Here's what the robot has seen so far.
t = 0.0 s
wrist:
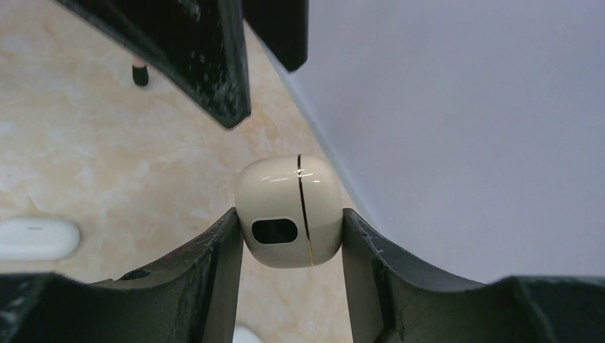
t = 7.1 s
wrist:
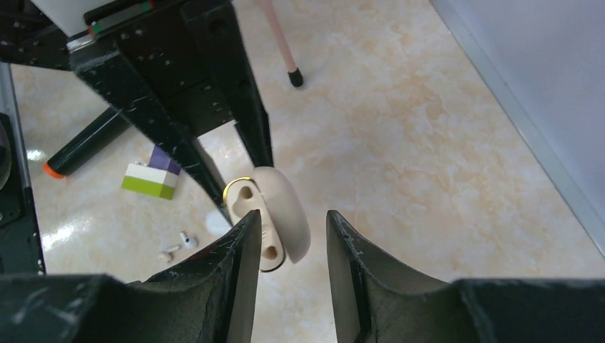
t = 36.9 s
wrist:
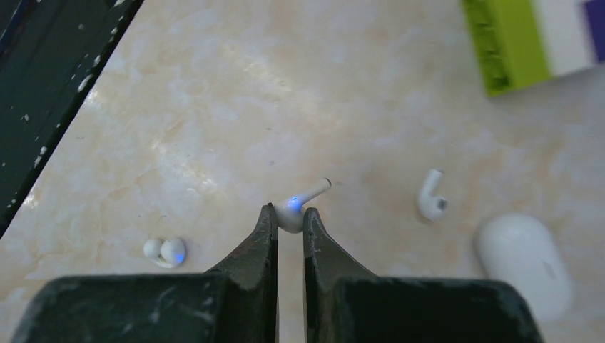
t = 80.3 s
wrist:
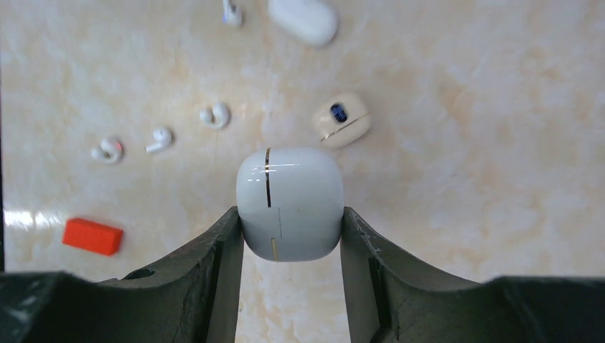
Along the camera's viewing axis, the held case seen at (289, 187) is 120 mm out.
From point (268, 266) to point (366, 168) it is 142 mm.
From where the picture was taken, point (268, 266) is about 319 mm away.
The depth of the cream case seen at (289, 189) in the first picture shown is 120 mm.
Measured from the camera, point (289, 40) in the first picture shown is 158 mm away.
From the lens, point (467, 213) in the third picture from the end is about 397 mm away.
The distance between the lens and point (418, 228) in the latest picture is 316 mm.
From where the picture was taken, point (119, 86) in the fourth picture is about 303 mm away.
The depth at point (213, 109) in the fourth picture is 293 mm.
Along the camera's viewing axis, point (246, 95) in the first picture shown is 101 mm out.
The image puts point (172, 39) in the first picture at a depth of 91 mm.
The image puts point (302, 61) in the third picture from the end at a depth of 481 mm.
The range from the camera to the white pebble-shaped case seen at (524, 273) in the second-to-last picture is 173 mm.
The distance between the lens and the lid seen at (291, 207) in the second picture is 161 mm.
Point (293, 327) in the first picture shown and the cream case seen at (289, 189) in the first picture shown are 342 mm apart.
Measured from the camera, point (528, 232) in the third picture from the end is 382 mm away.
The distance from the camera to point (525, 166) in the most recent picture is 310 mm.
